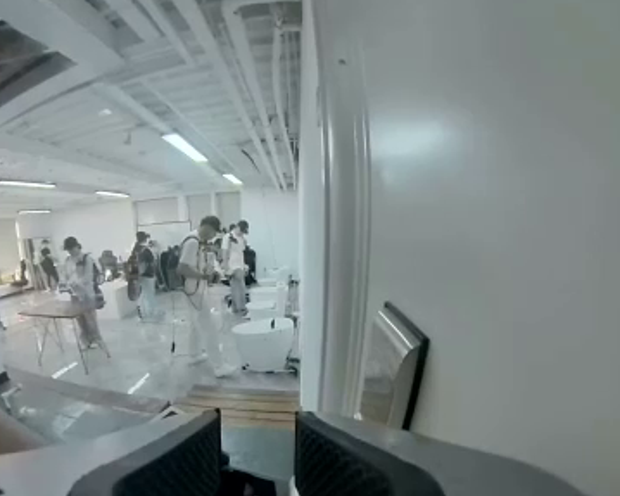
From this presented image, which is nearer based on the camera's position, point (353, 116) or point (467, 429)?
point (467, 429)

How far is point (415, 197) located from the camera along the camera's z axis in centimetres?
16.2

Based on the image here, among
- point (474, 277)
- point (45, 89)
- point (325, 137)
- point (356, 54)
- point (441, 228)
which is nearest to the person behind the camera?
point (474, 277)

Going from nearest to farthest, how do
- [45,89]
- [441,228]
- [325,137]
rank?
[441,228]
[325,137]
[45,89]

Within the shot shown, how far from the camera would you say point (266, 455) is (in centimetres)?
120.4

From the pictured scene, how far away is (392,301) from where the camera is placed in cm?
19.6

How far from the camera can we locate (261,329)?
2.59 metres

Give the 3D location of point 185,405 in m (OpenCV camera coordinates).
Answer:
(-0.946, 1.236, 1.661)

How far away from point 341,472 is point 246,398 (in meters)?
2.27

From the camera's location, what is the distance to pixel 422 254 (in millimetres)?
153

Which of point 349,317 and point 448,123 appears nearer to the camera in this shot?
point 448,123

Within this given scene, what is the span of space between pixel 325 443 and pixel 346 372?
0.23 m

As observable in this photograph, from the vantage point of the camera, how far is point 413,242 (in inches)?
6.51

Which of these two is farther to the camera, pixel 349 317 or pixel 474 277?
pixel 349 317

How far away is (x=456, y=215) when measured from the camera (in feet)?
0.38

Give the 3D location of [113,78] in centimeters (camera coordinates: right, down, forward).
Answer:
(-124.9, -121.6, 132.9)

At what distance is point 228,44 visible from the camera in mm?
1272

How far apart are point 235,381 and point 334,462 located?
2.67 meters

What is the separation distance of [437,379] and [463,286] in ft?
0.17

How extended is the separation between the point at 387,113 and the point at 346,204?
0.11 meters

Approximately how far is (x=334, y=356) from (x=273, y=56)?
5.167 feet

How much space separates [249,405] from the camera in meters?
1.81

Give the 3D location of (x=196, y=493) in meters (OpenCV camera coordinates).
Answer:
(-0.037, 0.088, 0.063)
